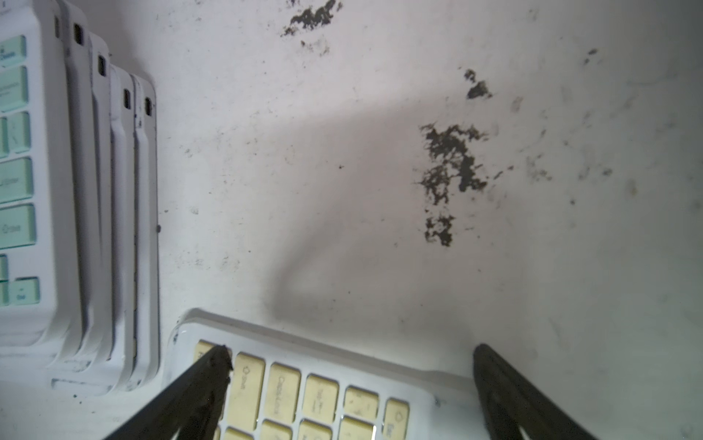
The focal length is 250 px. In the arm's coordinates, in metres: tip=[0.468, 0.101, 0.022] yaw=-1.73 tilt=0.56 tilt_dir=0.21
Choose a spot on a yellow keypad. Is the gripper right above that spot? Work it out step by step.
Yellow keypad: at (320, 388)
Spot straight below the gripper: (356, 346)
Gap right in the picture: about -0.016 m
Gap up in the picture: about -0.019 m
Picture right, in the arm's axes = (cos(yaw), sin(yaw)) = (cos(-1.73), sin(-1.73)) = (-0.159, -0.987)
Picture up, in the arm's axes = (-sin(yaw), cos(yaw)) = (0.987, -0.159)
Move = gap right * picture right + gap up * picture up = -0.016 * (-0.159, -0.987) + (-0.019) * (0.987, -0.159) = (-0.016, 0.019) m
New position = tip + move = (0.468, 0.101) + (-0.016, 0.019) = (0.452, 0.120) m
Distance to move = sqrt((-0.016)^2 + 0.019^2) = 0.025 m
Lined up (within 0.02 m)? 0.025 >= 0.02, so no
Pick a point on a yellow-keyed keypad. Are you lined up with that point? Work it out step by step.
Yellow-keyed keypad: at (284, 378)
Spot straight below the gripper: (356, 346)
Gap right in the picture: about -0.033 m
Gap up in the picture: about -0.016 m
Picture right, in the arm's axes = (cos(yaw), sin(yaw)) = (cos(-1.73), sin(-1.73)) = (-0.159, -0.987)
Picture up, in the arm's axes = (-sin(yaw), cos(yaw)) = (0.987, -0.159)
Move = gap right * picture right + gap up * picture up = -0.033 * (-0.159, -0.987) + (-0.016) * (0.987, -0.159) = (-0.011, 0.035) m
New position = tip + move = (0.468, 0.101) + (-0.011, 0.035) = (0.457, 0.136) m
Distance to move = sqrt((-0.011)^2 + 0.035^2) = 0.037 m
Lined up (within 0.02 m)? 0.037 >= 0.02, so no
